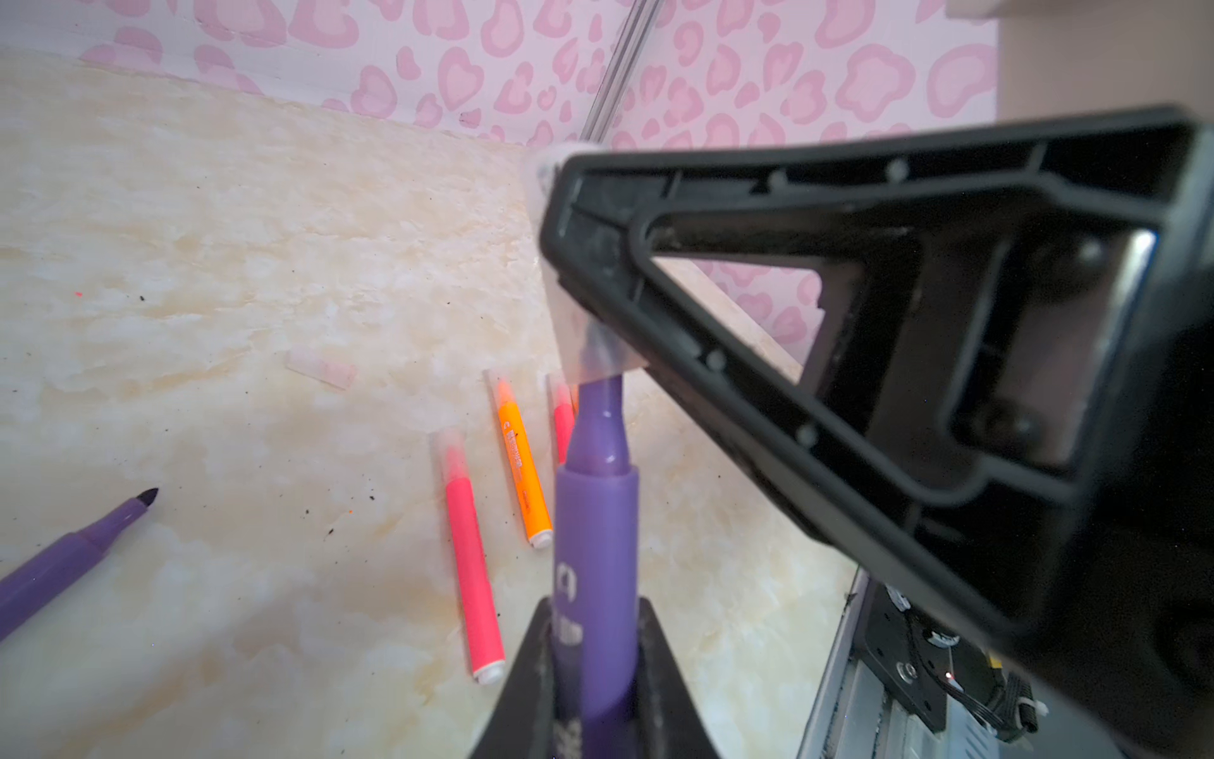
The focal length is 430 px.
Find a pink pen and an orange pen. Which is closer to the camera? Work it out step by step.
Pink pen: at (470, 558), depth: about 22.5 cm
Orange pen: at (522, 473), depth: about 27.5 cm
Depths: 22.5 < 27.5
Closer to the camera: pink pen
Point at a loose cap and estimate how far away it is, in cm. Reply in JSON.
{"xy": [321, 367], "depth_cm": 27.1}
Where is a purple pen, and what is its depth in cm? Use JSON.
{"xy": [595, 525], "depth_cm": 6.6}
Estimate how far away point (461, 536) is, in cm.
23.2
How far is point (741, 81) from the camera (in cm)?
66.7
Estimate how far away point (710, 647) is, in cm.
27.0
